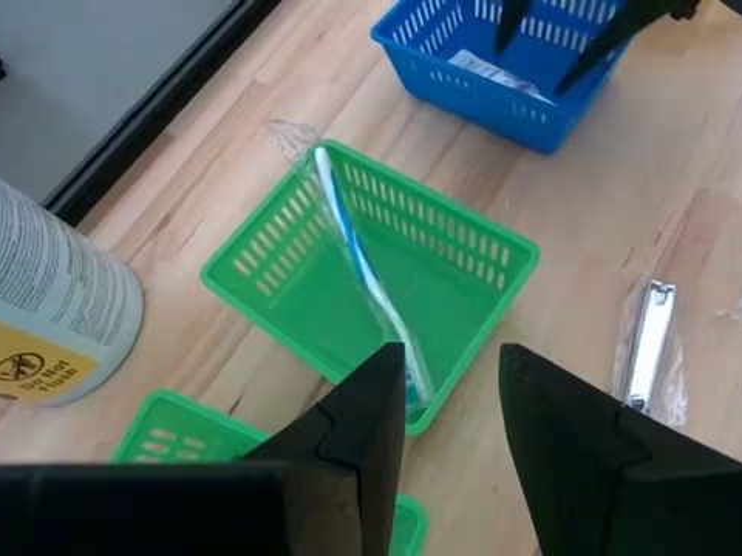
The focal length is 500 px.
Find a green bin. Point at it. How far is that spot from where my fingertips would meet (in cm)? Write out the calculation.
Where the fingertips would meet: pixel (455, 370), depth ≈ 11.0 cm
Green bin: pixel (490, 240), depth ≈ 26.4 cm
Forward = object depth - fingertip depth = 26.4 - 11.0 = 15.4 cm
Right of the fingertips ≈ 3.3 cm
Down from the fingertips ≈ -4.1 cm
Total distance = sqrt(forward^2 + right^2 + down^2) = sqrt(15.4^2 + 3.3^2 + (-4.1)^2) = 16.3 cm
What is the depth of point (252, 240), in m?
0.29
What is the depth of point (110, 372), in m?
0.31
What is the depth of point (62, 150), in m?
1.64
